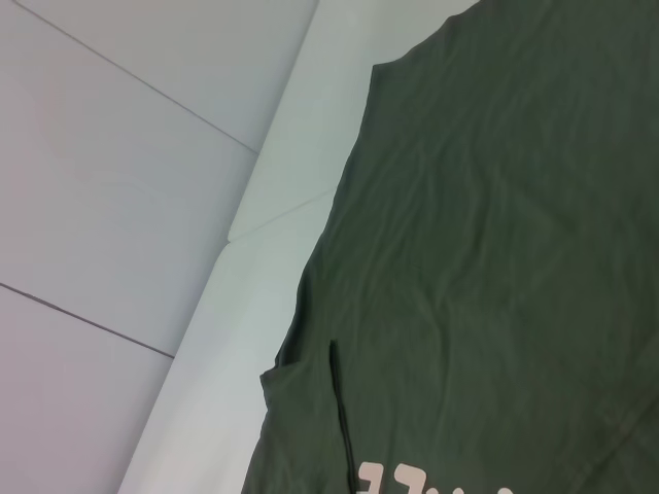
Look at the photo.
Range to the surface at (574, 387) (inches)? 12.9in.
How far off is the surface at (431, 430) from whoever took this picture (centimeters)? 40.2cm.
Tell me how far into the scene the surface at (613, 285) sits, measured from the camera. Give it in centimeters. 33.9cm.
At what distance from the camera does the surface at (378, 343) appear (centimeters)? 50.0cm.
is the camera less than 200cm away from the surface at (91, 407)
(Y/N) Y.
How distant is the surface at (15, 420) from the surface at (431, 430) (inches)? 27.2in.
